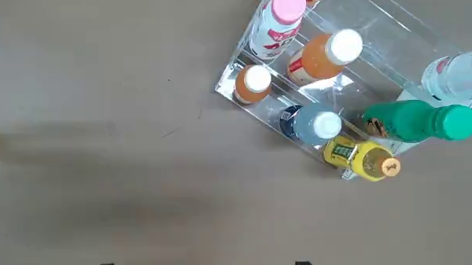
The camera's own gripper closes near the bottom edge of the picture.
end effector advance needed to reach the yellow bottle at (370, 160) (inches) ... 13.3
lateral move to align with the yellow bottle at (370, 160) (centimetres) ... right: 24.1
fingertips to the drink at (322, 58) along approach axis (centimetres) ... 25.4
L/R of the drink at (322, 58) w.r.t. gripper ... right
